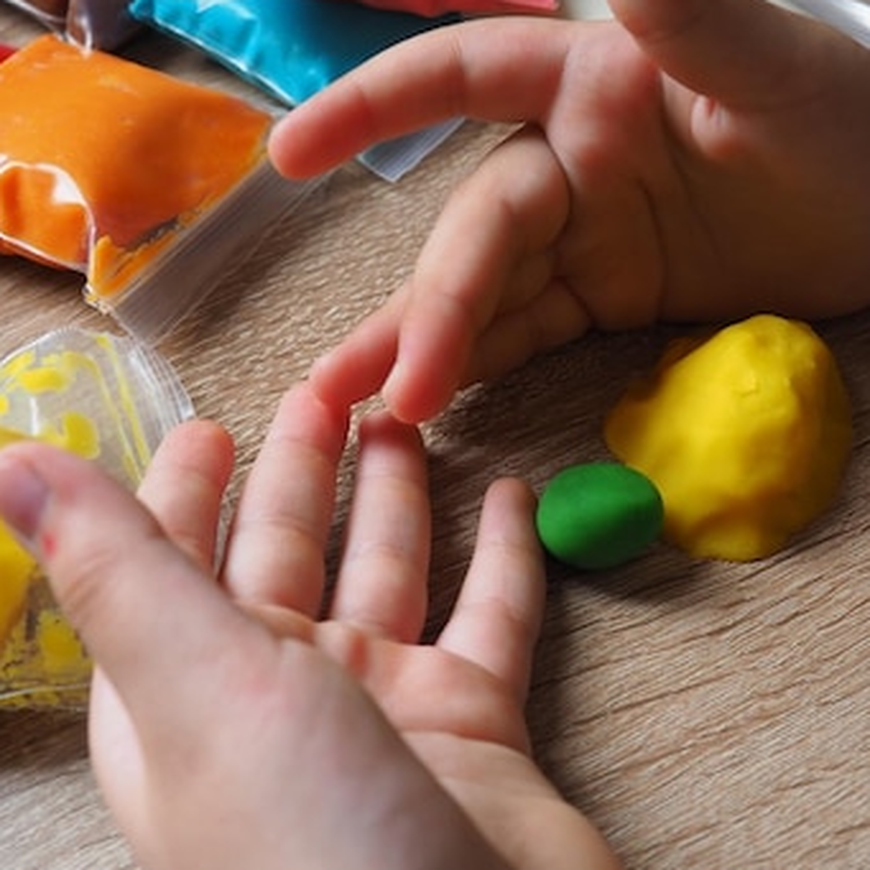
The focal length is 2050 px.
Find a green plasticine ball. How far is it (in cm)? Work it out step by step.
Pixel: (598, 516)
Endpoints: (537, 524), (662, 506)
Apparent size = sqrt((662 - 537)**2 + (524 - 506)**2) = 126 px
Actual size ~ 2.1 cm
Distance = focal length * actual size / apparent size = 2050 * 2.1 / 126 = 34.2 cm
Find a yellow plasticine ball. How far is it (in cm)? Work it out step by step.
Pixel: (738, 437)
Endpoints: (669, 539), (810, 327)
Apparent size = sqrt((810 - 669)**2 + (539 - 327)**2) = 255 px
Actual size ~ 4.4 cm
Distance = focal length * actual size / apparent size = 2050 * 4.4 / 255 = 35.4 cm
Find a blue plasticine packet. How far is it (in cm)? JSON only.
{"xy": [292, 47], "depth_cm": 43.4}
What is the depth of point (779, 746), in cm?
33.3
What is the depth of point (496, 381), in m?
0.38
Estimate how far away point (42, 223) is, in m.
0.39
